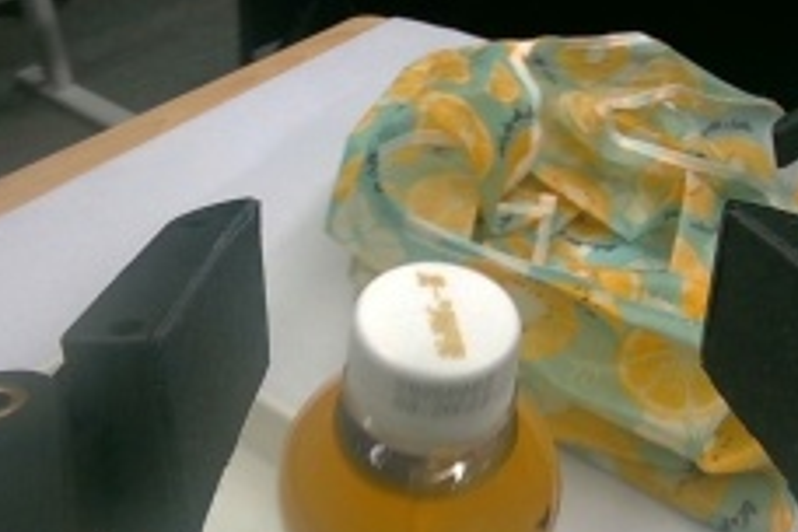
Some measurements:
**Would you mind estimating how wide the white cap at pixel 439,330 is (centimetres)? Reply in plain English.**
For the white cap at pixel 439,330, the width is 2.8 cm.

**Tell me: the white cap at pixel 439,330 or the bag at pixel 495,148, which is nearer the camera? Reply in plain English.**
For the white cap at pixel 439,330 versus the bag at pixel 495,148, closer to the camera is the white cap.

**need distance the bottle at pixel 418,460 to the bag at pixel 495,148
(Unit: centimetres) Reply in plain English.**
Between the bottle at pixel 418,460 and the bag at pixel 495,148, the distance is 23.2 cm.

